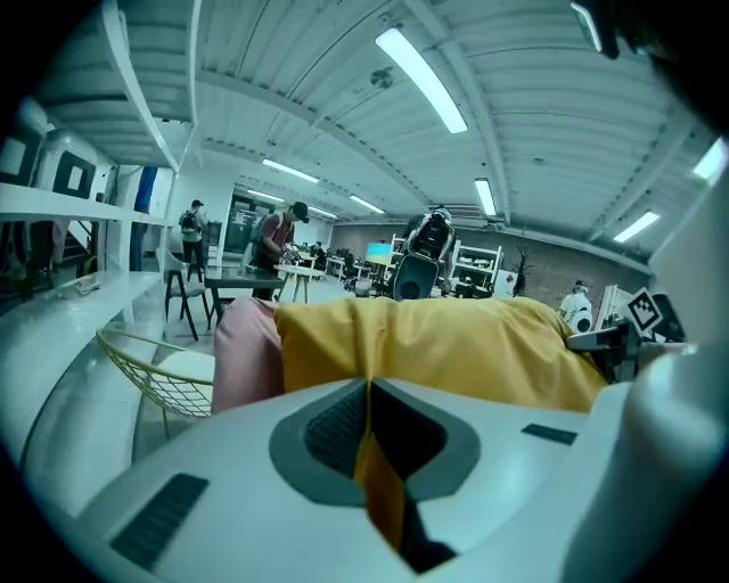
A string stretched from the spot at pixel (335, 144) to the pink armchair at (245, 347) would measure 3.43 metres.
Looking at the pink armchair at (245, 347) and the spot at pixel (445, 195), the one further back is the spot at pixel (445, 195).
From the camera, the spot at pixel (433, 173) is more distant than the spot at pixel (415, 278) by 1.30 metres.
